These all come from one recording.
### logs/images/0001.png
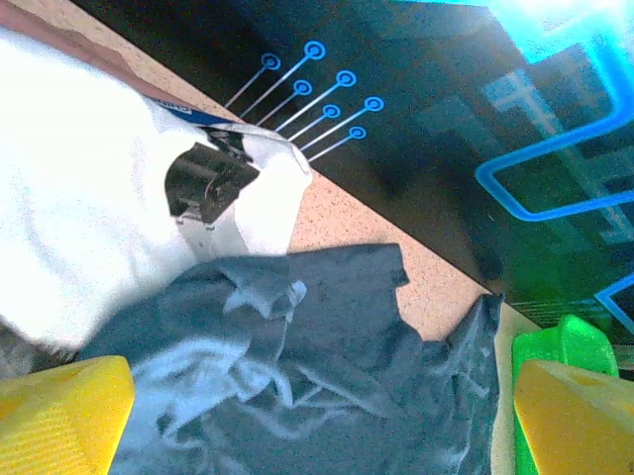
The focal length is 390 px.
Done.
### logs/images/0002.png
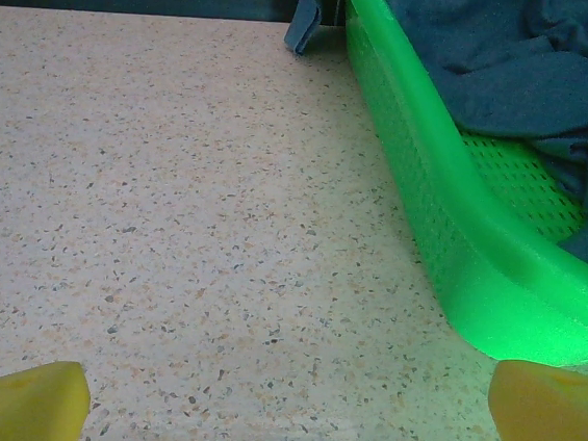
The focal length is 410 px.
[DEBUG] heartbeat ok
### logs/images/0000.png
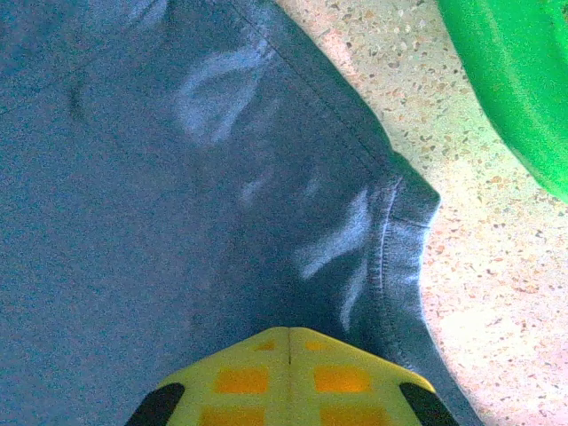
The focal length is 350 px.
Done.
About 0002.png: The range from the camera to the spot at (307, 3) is 34.0 cm.
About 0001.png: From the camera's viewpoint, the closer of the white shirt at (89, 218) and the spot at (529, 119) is the white shirt at (89, 218).
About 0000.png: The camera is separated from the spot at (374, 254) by 17.4 cm.
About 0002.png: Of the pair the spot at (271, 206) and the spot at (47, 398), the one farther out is the spot at (271, 206).
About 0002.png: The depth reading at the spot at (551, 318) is 13.8 cm.
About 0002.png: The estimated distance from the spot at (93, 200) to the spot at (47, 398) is 17.8 cm.
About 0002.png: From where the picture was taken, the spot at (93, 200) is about 23.4 cm away.
